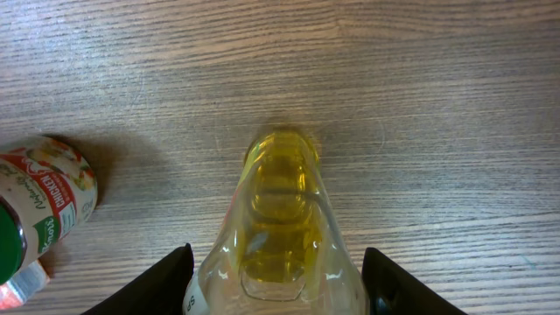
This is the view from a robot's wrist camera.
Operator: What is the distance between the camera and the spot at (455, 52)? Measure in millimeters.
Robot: Its depth is about 159 millimeters.
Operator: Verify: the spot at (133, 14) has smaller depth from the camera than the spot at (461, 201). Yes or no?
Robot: Yes
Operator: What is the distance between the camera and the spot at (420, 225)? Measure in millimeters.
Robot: The camera is 192 millimeters from the spot at (420, 225).
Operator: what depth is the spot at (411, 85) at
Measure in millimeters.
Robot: About 165 millimeters from the camera.
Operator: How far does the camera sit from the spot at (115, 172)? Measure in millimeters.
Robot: Looks like 187 millimeters.
